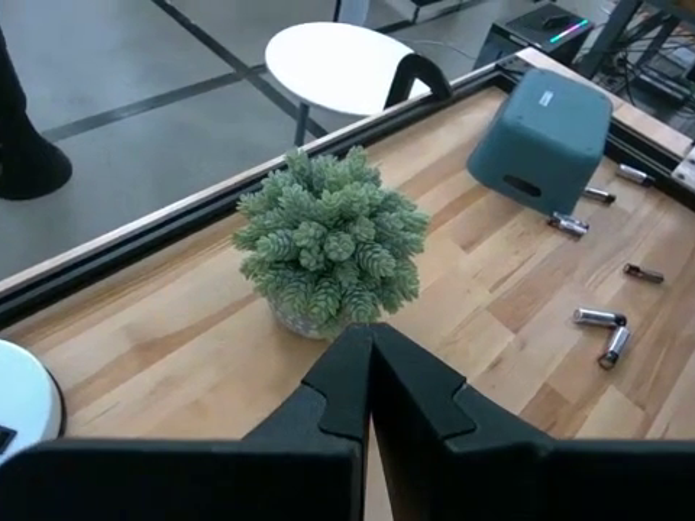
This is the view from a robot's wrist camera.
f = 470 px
[request] Give me the depth of pixel (x=113, y=449). Answer in meters. Leave out the unit.
[reply] 0.034
[request] Depth reading at pixel (x=136, y=255) in meters? Leave out the unit.
[reply] 0.419
[request] From this vantage point, how far off is pixel (x=437, y=170) in meters? Leave out the unit.
[reply] 0.590
[request] What depth would a depth sensor at the camera report for pixel (x=188, y=67) in meters? Leave out the unit.
[reply] 2.223
[request] Is it pixel (x=280, y=368) or pixel (x=456, y=298) that's farther from the camera?
[reply] pixel (x=456, y=298)
[request] how far is pixel (x=437, y=170) from pixel (x=113, y=449) in real life
Answer in meters. Leave out the unit.
[reply] 0.585
